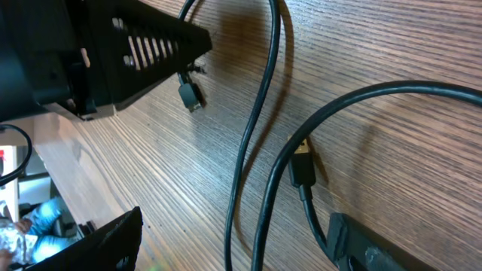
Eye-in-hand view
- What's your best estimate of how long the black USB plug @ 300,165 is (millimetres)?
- Approximately 32 millimetres
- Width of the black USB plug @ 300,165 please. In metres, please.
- Approximately 0.015 metres
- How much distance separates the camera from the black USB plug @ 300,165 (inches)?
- Approximately 5.9 inches
